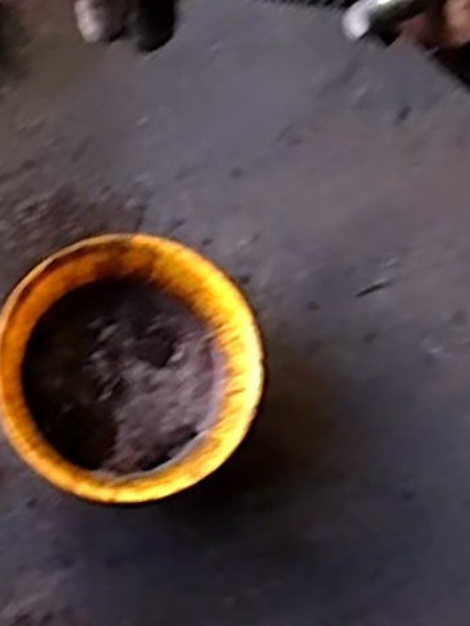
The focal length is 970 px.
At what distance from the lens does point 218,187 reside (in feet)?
4.908

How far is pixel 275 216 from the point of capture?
4.945 ft

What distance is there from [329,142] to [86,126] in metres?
0.377

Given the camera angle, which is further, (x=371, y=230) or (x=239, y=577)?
(x=371, y=230)

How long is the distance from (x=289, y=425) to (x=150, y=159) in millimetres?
456

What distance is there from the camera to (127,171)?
1.486m

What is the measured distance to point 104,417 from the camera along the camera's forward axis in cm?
136.9

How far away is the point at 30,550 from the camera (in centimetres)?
133.3

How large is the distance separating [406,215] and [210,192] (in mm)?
309

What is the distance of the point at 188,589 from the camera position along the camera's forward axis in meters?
1.363

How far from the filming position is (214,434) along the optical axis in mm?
1335

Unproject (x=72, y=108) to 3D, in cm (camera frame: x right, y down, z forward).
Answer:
(-25.4, -31.9, 150.4)

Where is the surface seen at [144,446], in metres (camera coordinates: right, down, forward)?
(-0.128, 0.188, 1.364)

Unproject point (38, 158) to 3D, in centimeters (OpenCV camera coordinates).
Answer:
(-30.2, -23.7, 147.0)

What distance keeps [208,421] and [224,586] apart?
23.7 cm

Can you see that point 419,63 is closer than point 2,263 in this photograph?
No

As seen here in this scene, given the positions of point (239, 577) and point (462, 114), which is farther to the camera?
point (462, 114)

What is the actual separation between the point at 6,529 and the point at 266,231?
23.12 inches

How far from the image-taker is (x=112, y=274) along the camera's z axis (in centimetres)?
139.6

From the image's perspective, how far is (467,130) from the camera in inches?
64.01

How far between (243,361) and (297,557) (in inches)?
11.57
